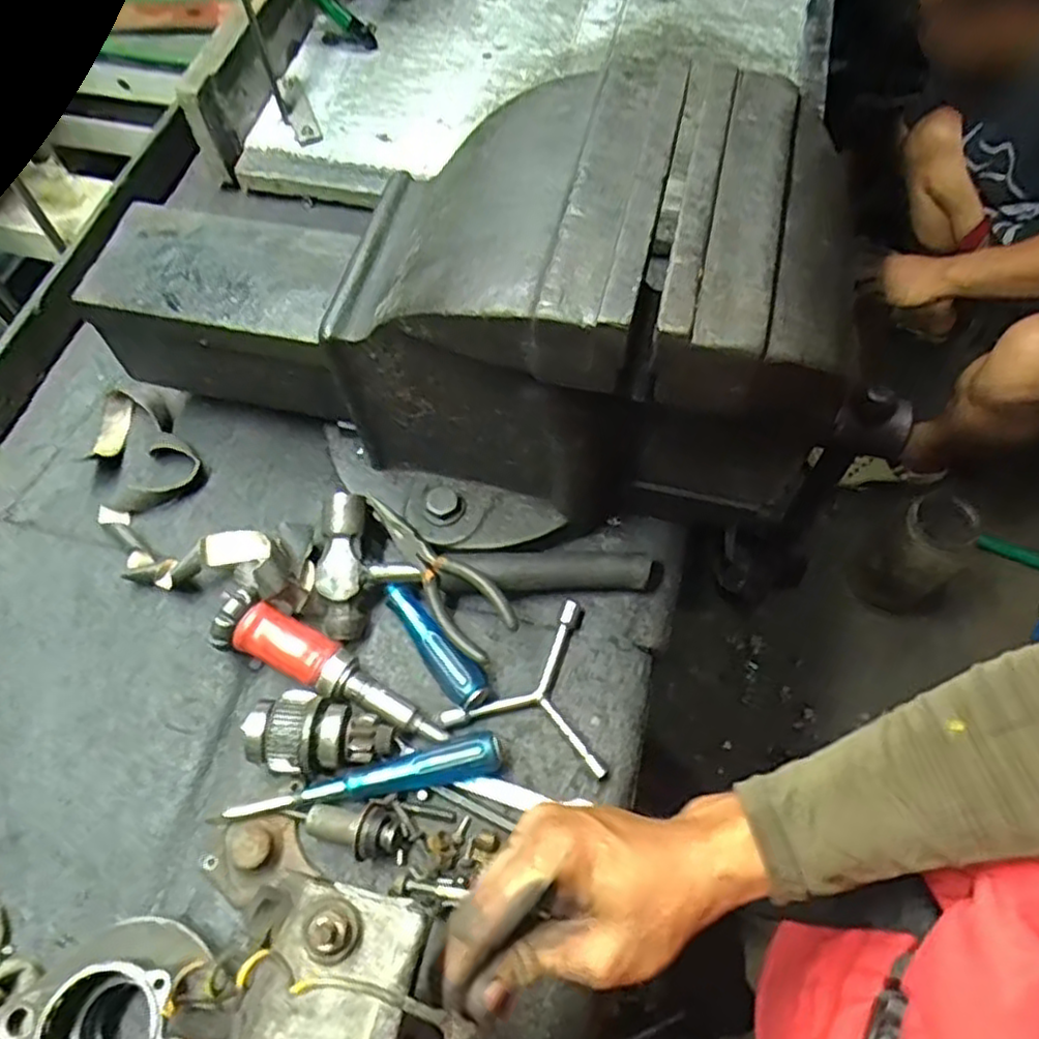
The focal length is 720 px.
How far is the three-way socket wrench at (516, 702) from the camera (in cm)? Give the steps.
Edges: (567, 600), (600, 780)
True span across the line of sight ≈ 13.0 cm
Span in pixels = sqrt((600 - 567)^2 + (780 - 600)^2) = 183 px
Distance = focal length * true span / span in pixels = 720 * 13.0 / 183 = 51.1 cm
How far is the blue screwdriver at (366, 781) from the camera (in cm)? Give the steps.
Edges: (221, 817), (502, 749)
True span across the line of sight ≈ 19.2 cm
Span in pixels = sqrt((502 - 221)^2 + (817 - 749)^2) = 289 px
Distance = focal length * true span / span in pixels = 720 * 19.2 / 289 = 47.8 cm
